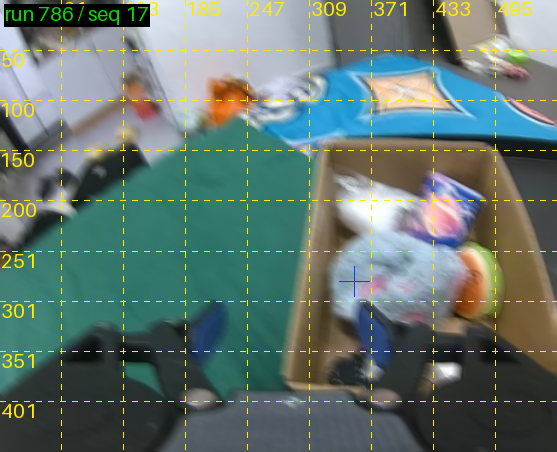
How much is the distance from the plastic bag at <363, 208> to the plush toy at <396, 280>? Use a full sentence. From the plastic bag at <363, 208> to the plush toy at <396, 280> it is 8.3 centimetres.
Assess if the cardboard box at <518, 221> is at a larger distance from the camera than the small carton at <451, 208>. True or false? false
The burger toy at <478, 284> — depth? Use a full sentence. The camera sees the burger toy at <478, 284> at a depth of 19.2 centimetres.
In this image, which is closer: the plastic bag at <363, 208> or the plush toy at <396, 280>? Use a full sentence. Between the plush toy at <396, 280> and the plastic bag at <363, 208>, the nearer to the camera turns out to be the plush toy.
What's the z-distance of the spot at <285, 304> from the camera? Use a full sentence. The z-distance from the camera to the spot at <285, 304> is 28.2 centimetres.
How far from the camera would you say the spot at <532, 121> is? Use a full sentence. The depth of the spot at <532, 121> is 35.3 centimetres.
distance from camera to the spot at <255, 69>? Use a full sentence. The camera is separated from the spot at <255, 69> by 140.5 centimetres.
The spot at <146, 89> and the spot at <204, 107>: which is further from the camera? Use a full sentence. Checking the spot at <146, 89> against the spot at <204, 107>, the farther from the camera turns out to be the spot at <146, 89>.
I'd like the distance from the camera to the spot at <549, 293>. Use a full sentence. The camera is separated from the spot at <549, 293> by 12.4 centimetres.
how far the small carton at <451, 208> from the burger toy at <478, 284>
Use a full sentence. distance from the small carton at <451, 208> to the burger toy at <478, 284> is roughly 6.5 centimetres
